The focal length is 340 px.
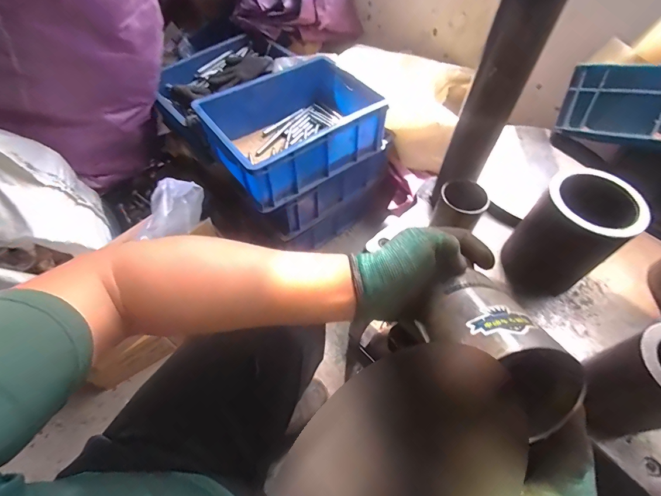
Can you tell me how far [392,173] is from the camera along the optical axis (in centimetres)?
104.3

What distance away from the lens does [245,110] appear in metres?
0.917

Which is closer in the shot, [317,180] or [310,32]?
[317,180]

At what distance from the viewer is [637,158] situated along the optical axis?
687 mm

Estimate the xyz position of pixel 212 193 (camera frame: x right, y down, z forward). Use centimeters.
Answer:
(-34.1, -15.7, 99.0)

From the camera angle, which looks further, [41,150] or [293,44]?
[293,44]

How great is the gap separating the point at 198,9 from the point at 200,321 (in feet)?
4.408

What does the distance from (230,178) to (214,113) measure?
182 millimetres

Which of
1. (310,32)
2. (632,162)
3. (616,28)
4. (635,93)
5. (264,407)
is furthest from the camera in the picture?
(310,32)

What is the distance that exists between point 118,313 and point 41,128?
0.780 m

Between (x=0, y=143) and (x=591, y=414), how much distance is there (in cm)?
107.9

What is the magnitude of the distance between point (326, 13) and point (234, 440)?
112.8 cm

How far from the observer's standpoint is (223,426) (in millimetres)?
421

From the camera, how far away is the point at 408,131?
99.8 cm

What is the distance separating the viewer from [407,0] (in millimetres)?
1055

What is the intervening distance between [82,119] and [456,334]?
37.08 inches

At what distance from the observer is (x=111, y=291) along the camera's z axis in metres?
0.310

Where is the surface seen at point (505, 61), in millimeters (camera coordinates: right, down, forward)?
(209, -223, 410)

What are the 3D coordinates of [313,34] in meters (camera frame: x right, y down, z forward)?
(-0.052, -0.667, 1.077)

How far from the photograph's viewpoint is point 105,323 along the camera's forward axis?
31.7cm

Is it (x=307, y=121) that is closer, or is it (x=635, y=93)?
(x=635, y=93)

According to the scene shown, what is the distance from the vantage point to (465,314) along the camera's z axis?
0.286 metres

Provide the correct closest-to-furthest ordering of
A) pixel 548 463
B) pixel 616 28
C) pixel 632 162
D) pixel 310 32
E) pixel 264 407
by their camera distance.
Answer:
pixel 548 463, pixel 264 407, pixel 632 162, pixel 616 28, pixel 310 32
